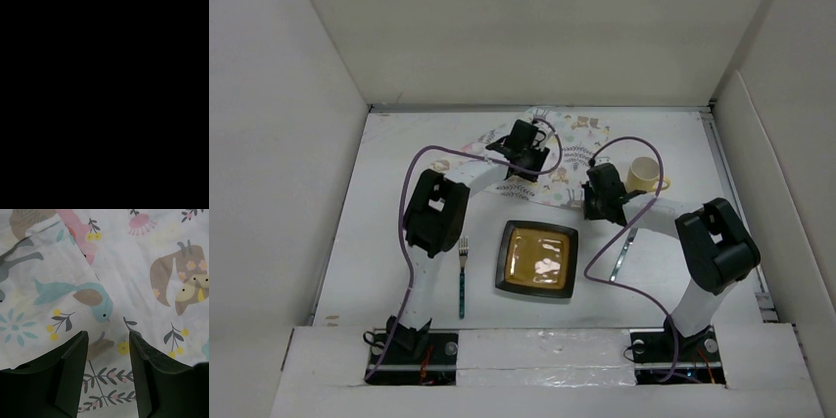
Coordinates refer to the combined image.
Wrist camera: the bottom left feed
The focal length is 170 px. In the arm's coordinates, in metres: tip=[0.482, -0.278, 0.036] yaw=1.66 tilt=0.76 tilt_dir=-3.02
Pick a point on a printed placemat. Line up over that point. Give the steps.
Printed placemat: at (147, 252)
Spot straight below the gripper: (108, 331)
Gap right in the picture ~ 0.035 m
Gap up in the picture ~ 0.070 m
Picture right, in the arm's axes = (cos(yaw), sin(yaw)) = (cos(1.66), sin(1.66)) = (-0.089, 0.996)
Picture up, in the arm's axes = (-sin(yaw), cos(yaw)) = (-0.996, -0.089)
Move = gap right * picture right + gap up * picture up = 0.035 * (-0.089, 0.996) + 0.070 * (-0.996, -0.089) = (-0.073, 0.029) m
New position = tip + move = (0.482, -0.278) + (-0.073, 0.029) = (0.409, -0.249) m
Distance to move = sqrt((-0.073)**2 + 0.029**2) = 0.079 m
Lined up before the move (within 0.02 m)? 0.079 >= 0.02, so no
